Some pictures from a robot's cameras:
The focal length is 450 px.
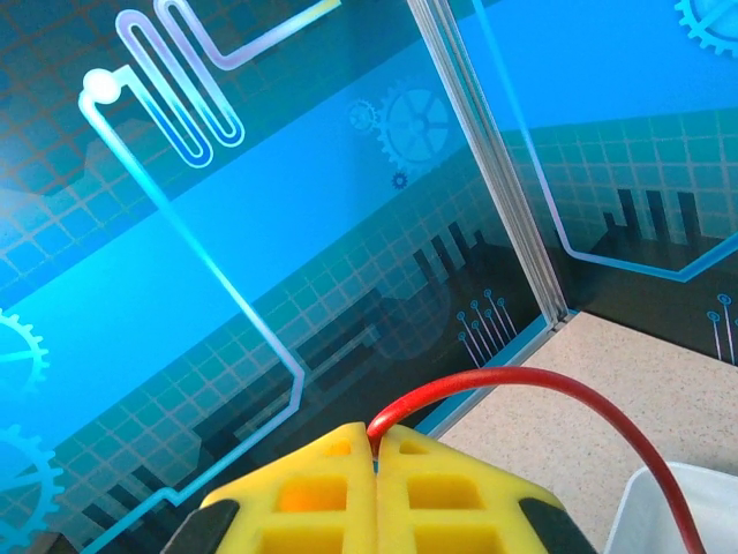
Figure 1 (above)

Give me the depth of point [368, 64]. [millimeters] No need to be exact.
about 697 mm

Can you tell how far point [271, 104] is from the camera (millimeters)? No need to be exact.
about 652 mm

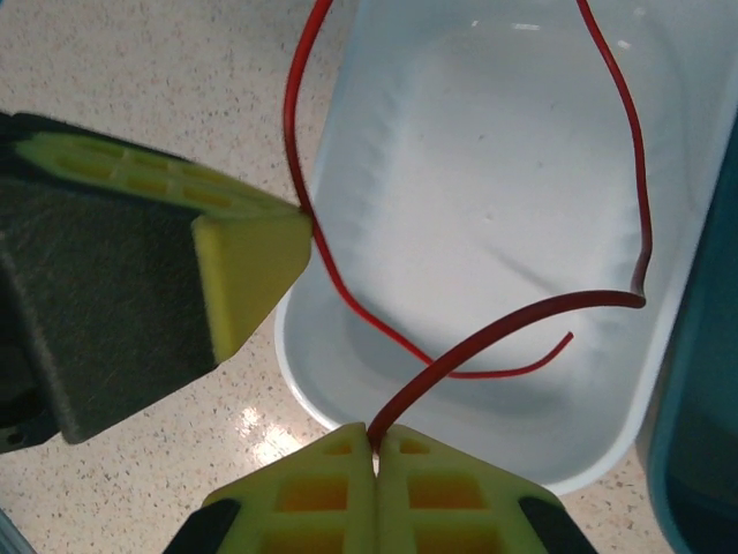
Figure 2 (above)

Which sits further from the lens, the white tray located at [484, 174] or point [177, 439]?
point [177, 439]

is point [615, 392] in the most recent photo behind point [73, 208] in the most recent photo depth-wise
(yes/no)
yes

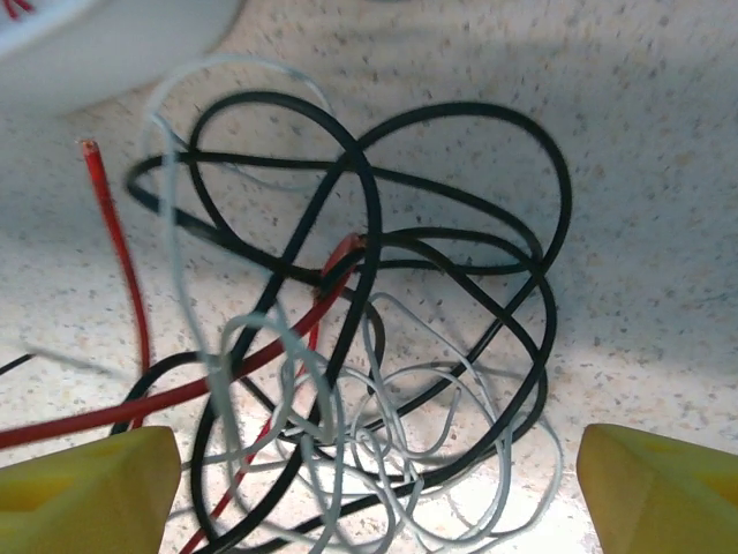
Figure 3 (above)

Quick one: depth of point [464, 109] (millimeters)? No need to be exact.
about 161 mm

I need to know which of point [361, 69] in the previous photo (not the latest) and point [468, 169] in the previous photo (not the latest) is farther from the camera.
point [468, 169] in the previous photo (not the latest)

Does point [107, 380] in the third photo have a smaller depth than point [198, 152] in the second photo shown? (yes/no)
yes

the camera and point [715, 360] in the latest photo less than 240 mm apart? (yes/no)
yes

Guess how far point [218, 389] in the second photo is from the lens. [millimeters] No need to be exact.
about 298 mm

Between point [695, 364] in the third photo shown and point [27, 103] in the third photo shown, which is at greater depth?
point [27, 103] in the third photo shown

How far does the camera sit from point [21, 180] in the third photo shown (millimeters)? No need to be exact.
about 228 mm

